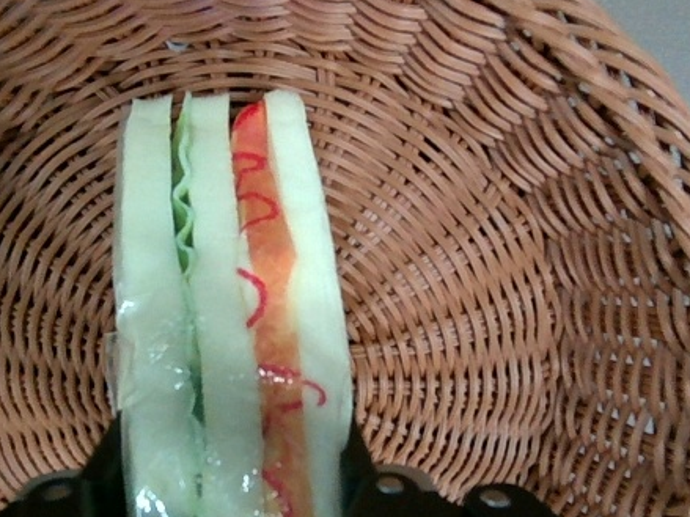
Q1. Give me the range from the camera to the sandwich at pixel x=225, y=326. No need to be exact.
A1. The depth is 14cm.

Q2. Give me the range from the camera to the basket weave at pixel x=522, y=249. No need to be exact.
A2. The depth is 20cm.

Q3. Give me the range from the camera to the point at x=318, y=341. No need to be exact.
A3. The depth is 14cm.

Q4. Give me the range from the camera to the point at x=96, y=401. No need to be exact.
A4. The depth is 21cm.

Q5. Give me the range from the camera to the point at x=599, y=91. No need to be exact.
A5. The depth is 15cm.

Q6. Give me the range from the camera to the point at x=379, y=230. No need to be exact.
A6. The depth is 20cm.

